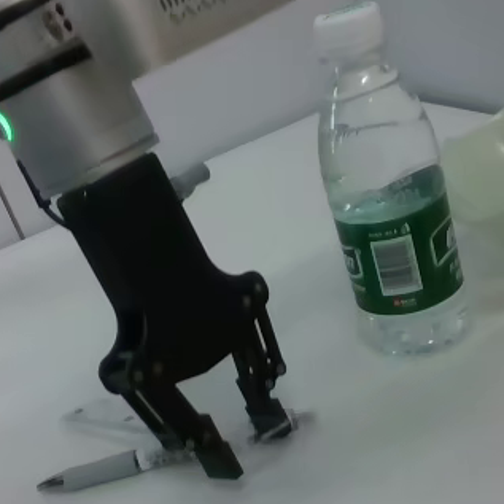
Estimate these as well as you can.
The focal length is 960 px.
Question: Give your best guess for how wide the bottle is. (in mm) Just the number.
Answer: 58

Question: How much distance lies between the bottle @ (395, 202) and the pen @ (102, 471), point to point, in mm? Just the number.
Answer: 201

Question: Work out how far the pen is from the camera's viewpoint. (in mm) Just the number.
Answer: 493

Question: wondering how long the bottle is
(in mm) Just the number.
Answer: 179

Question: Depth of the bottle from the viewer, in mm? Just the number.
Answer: 474

